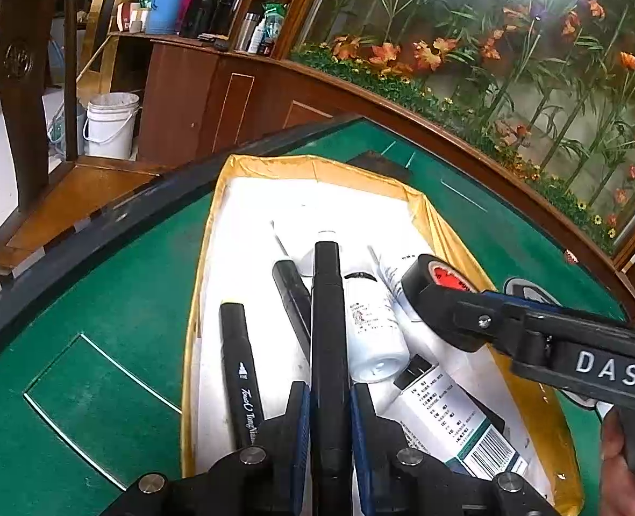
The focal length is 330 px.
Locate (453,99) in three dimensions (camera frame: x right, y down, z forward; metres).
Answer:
(0.543, -0.671, 1.170)

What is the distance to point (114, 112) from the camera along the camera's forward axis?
1.358 m

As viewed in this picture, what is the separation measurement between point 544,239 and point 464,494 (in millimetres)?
702

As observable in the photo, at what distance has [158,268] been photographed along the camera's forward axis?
0.182 meters

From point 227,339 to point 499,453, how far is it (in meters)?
0.141

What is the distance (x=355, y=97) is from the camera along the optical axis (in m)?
1.216

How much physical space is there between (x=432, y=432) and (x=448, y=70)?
136.8 centimetres

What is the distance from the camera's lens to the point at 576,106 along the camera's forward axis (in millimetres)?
959

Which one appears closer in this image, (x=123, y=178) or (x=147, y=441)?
(x=147, y=441)

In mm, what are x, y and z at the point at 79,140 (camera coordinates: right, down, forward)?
(-1294, -700, 1391)

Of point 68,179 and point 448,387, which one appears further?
point 68,179

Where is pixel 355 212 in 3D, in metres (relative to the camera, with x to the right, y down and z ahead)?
(0.031, -0.039, 0.274)

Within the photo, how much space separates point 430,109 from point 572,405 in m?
1.251

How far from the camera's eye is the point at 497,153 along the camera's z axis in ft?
3.856

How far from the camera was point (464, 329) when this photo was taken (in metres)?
0.126

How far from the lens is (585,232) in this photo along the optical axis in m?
1.126

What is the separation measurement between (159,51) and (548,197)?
6.003ft

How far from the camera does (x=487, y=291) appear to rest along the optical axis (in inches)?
4.90

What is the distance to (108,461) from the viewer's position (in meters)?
0.095

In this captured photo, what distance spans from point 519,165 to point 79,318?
146.3 cm

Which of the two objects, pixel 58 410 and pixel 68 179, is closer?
pixel 58 410

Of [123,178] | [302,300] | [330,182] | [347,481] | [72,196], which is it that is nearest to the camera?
[347,481]

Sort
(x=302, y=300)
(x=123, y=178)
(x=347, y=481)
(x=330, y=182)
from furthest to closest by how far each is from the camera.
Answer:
1. (x=123, y=178)
2. (x=330, y=182)
3. (x=302, y=300)
4. (x=347, y=481)
